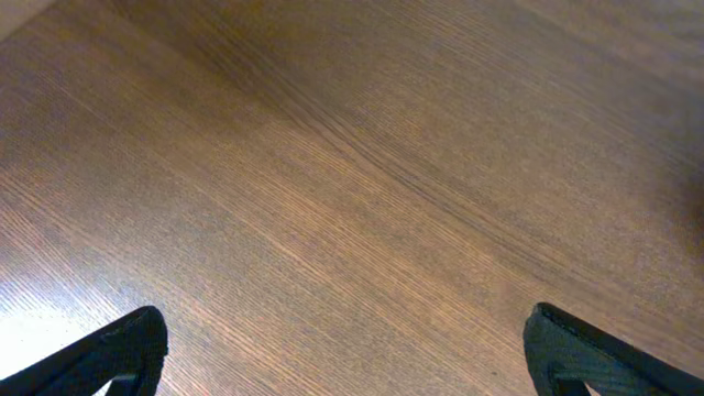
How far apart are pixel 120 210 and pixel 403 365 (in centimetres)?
26.7

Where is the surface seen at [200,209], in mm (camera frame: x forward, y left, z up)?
(307, 131, -9)

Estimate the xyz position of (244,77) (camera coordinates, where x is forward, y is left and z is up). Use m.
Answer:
(0.354, 0.107, 0.121)

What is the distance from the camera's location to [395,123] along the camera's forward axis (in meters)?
0.345

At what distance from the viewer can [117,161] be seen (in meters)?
0.318

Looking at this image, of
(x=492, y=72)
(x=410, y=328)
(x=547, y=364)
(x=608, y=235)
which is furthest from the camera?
(x=492, y=72)

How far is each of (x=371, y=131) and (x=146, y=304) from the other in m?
0.240

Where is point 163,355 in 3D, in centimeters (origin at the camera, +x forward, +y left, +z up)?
(9.0, 4.8, -4.0)

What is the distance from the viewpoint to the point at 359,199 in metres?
0.317

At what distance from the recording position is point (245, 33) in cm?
37.3

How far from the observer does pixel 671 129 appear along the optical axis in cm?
35.8

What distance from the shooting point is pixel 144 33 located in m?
0.367

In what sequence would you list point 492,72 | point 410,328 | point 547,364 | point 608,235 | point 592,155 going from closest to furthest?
point 547,364 → point 410,328 → point 608,235 → point 592,155 → point 492,72

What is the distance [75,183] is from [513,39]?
0.455m

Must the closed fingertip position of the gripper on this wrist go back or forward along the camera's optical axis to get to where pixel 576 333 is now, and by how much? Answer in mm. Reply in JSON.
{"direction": "back", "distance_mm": 17}

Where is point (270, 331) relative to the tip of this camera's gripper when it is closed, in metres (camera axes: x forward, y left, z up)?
(0.181, 0.063, -0.069)

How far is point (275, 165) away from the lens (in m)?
0.324

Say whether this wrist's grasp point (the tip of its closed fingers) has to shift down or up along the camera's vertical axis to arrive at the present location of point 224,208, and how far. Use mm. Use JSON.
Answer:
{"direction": "up", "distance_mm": 26}

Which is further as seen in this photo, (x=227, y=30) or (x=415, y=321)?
(x=227, y=30)

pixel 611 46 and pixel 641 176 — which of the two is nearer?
pixel 641 176

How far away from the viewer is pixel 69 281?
282 mm

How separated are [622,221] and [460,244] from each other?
0.154m

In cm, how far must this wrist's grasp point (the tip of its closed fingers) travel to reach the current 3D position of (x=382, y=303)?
20.1

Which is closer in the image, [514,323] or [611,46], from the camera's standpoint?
[514,323]

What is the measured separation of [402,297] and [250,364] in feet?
0.419

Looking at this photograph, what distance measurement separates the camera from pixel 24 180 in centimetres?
30.8

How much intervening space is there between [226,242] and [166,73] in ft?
0.615
